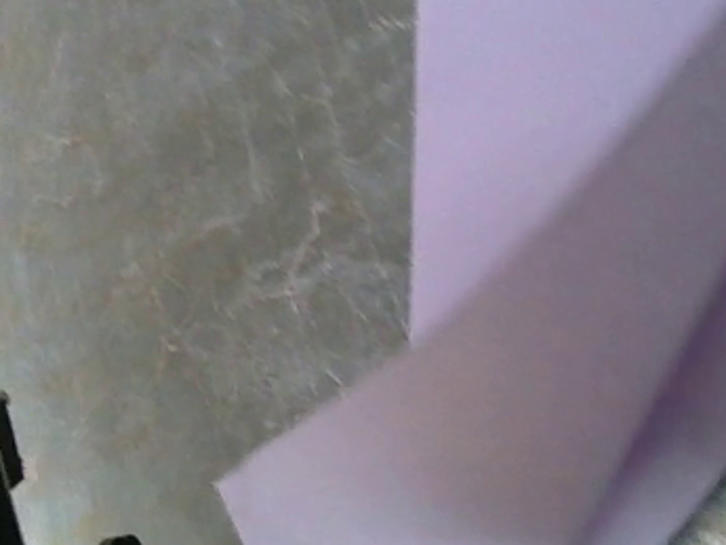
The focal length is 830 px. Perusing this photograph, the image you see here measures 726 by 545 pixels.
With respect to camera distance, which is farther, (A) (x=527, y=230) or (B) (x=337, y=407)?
(B) (x=337, y=407)

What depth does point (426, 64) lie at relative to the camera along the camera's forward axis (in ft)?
0.440

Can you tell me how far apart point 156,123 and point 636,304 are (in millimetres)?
161

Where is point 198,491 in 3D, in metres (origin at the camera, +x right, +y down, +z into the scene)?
(-0.051, 0.068, 0.250)

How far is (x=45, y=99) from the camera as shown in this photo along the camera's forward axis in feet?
1.046

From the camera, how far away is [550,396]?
121mm

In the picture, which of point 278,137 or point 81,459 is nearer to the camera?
point 278,137

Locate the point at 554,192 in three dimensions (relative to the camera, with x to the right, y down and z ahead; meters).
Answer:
(0.027, -0.011, 0.115)

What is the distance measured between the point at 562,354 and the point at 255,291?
3.76 inches

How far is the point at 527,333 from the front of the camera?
0.124m

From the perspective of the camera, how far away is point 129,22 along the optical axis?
9.28 inches

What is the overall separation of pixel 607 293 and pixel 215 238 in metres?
0.123

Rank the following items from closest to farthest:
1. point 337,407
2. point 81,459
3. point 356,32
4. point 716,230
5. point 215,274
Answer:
point 716,230 < point 356,32 < point 337,407 < point 215,274 < point 81,459

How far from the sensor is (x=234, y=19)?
18.5 cm

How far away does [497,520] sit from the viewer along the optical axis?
0.134 metres

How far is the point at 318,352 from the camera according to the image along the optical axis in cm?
17.6

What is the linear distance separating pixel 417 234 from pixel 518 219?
0.080ft

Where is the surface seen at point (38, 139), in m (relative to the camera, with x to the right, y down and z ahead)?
(-0.132, -0.054, 0.338)

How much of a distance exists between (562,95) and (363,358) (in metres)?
0.070

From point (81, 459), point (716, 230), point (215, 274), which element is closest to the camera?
point (716, 230)

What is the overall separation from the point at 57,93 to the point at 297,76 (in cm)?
17.1

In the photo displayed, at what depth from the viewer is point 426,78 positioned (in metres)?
0.135
